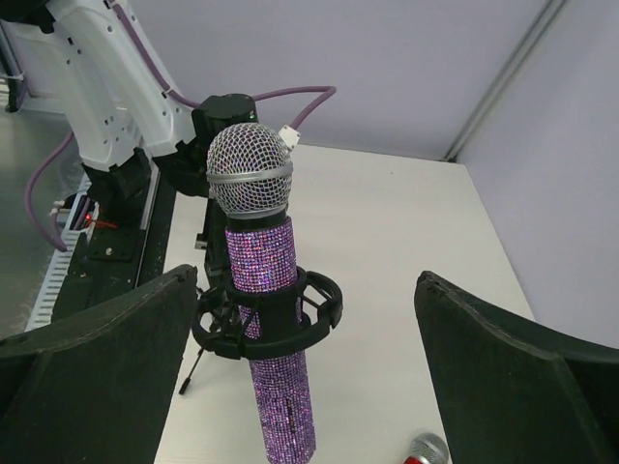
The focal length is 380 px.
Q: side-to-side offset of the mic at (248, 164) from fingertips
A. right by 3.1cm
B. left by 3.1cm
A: B.
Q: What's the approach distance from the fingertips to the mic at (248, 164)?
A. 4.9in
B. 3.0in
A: B.
